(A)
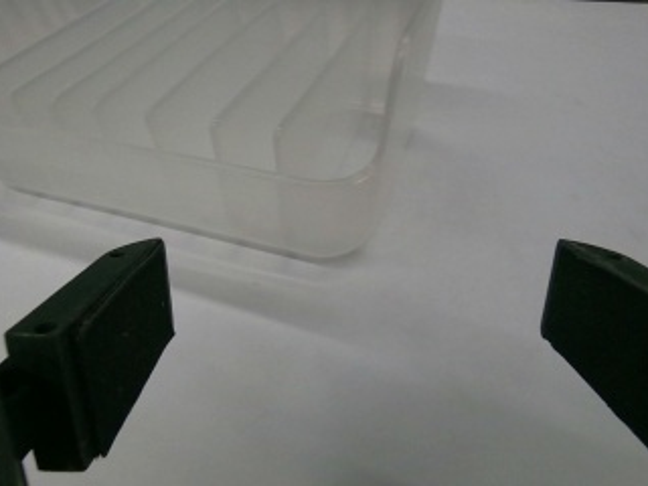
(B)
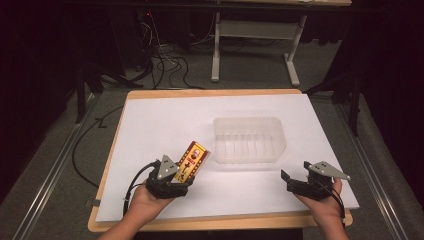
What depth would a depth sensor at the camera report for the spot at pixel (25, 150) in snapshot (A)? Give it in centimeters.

Along the camera's viewing axis, the spot at pixel (25, 150) in snapshot (A) is 20.0 cm out.

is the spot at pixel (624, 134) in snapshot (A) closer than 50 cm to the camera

Yep.

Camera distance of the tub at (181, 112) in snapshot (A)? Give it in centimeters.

As far as I can tell, the tub at (181, 112) in snapshot (A) is 18.2 cm from the camera.

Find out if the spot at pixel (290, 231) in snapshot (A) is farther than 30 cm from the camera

Nope.

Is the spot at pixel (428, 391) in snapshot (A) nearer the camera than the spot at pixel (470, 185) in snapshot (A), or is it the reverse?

Measured from the camera, the closer of the spot at pixel (428, 391) in snapshot (A) and the spot at pixel (470, 185) in snapshot (A) is the spot at pixel (428, 391) in snapshot (A).

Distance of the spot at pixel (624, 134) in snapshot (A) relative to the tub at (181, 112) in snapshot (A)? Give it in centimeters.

Measured point to point, the tub at (181, 112) in snapshot (A) and the spot at pixel (624, 134) in snapshot (A) are 23.8 cm apart.

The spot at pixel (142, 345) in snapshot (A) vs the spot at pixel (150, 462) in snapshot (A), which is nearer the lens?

Between the spot at pixel (142, 345) in snapshot (A) and the spot at pixel (150, 462) in snapshot (A), the one more in the foreground is the spot at pixel (142, 345) in snapshot (A).

